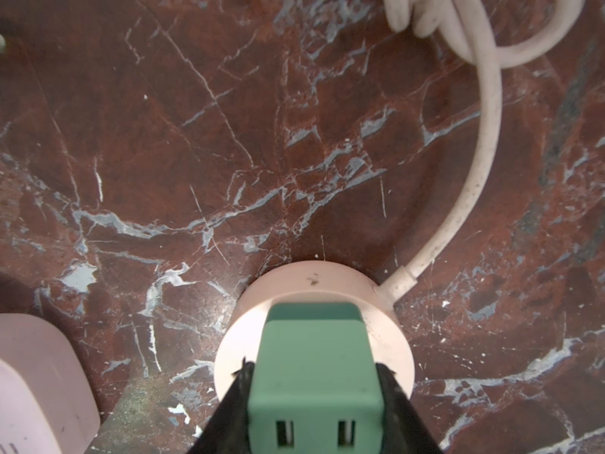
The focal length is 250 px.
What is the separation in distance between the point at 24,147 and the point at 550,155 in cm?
25.8

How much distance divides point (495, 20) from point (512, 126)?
0.044 m

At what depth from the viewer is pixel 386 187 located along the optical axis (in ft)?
0.427

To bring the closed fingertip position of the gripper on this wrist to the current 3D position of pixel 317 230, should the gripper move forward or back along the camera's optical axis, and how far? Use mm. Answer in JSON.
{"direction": "forward", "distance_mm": 43}

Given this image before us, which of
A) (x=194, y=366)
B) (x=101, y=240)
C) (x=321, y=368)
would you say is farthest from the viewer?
(x=194, y=366)

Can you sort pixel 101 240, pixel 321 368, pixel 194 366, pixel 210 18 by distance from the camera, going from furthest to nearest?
1. pixel 194 366
2. pixel 101 240
3. pixel 210 18
4. pixel 321 368

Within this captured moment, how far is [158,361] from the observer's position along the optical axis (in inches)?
6.39

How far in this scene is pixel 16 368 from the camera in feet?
0.423

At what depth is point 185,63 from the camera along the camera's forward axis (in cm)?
11.6

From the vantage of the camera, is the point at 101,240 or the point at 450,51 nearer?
the point at 450,51

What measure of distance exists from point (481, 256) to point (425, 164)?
0.200ft

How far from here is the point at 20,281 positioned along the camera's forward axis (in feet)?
0.485

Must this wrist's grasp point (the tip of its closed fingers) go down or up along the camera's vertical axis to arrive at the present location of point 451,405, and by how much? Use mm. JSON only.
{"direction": "down", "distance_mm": 64}

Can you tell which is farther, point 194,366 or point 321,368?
point 194,366

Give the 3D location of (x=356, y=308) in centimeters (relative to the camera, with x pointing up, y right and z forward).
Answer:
(-3.2, 2.3, 10.6)

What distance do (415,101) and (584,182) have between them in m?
0.100

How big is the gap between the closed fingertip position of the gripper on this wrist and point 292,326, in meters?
0.018

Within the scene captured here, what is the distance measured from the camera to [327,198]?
13.2 centimetres

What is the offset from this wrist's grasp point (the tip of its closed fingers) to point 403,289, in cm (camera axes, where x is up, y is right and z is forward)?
(2.1, 5.0, 3.6)

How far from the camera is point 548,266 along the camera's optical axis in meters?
0.141

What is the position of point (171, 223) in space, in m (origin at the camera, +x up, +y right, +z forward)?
(0.002, -0.068, 0.137)

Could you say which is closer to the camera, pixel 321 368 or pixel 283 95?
pixel 321 368

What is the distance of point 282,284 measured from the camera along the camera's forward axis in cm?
12.0

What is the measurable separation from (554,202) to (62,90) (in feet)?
0.811

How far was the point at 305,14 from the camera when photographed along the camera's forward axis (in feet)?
0.362

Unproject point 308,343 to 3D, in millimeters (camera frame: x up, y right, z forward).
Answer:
(-38, 2, 88)

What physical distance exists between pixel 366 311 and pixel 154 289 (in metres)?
0.118
